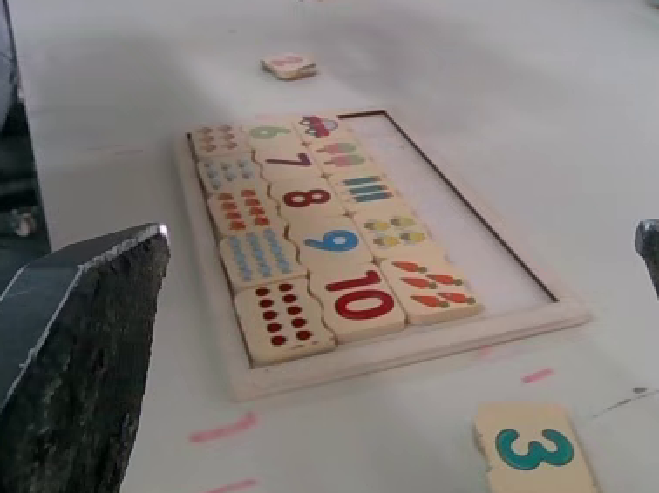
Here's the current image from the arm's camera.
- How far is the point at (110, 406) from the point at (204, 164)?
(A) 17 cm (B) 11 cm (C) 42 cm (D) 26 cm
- (D)
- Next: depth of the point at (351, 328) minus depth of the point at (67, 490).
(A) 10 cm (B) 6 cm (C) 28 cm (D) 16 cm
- (D)
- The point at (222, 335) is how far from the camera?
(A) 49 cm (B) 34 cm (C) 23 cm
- (C)
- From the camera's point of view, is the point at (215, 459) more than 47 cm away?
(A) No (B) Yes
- (A)
